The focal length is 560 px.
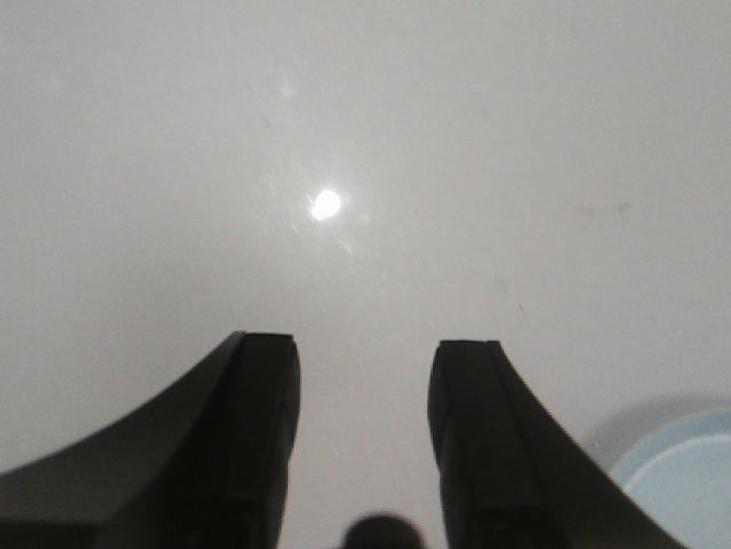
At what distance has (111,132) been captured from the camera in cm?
45.6

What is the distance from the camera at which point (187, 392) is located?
90 millimetres

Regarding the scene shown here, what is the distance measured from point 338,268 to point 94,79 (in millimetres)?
276

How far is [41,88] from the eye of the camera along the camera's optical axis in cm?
48.2

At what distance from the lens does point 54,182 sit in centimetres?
45.1

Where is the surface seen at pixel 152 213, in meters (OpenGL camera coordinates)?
(-0.162, 0.027, -0.426)

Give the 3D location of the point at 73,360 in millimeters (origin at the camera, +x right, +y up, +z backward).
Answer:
(-208, -79, -401)

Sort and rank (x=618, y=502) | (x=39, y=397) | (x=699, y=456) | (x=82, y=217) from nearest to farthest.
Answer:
(x=618, y=502)
(x=699, y=456)
(x=39, y=397)
(x=82, y=217)

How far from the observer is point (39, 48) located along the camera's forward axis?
49.5 centimetres

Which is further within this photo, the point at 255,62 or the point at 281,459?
the point at 255,62

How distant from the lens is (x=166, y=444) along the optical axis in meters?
0.075

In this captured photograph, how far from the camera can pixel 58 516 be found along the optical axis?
0.060 m

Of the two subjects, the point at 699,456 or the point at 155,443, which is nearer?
the point at 155,443

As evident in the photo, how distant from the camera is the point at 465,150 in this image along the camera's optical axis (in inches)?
15.41

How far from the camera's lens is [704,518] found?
0.300 m

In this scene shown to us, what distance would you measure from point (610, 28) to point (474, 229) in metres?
0.174

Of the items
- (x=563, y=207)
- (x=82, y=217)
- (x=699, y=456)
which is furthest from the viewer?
(x=82, y=217)

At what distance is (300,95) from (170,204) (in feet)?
0.423

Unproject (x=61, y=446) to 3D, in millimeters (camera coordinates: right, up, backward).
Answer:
(-208, -134, -384)

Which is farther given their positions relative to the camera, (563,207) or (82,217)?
(82,217)

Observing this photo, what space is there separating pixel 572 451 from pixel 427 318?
0.280 metres

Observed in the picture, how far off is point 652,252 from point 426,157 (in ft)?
0.515

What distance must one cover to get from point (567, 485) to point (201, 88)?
438 millimetres
